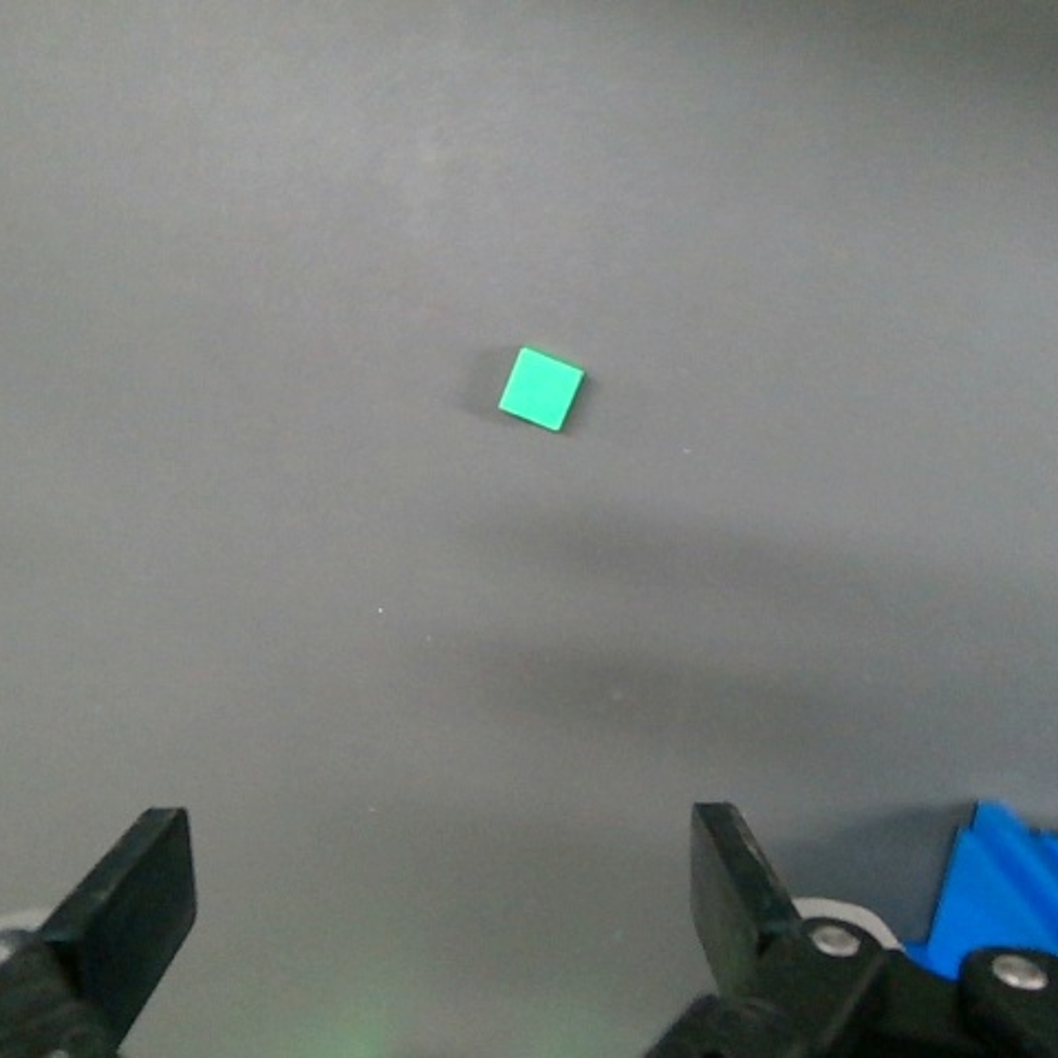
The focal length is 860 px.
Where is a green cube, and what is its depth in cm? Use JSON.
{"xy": [543, 384], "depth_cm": 47.8}
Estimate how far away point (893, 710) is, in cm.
53.7
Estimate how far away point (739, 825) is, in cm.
13.9
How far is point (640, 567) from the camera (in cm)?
52.1
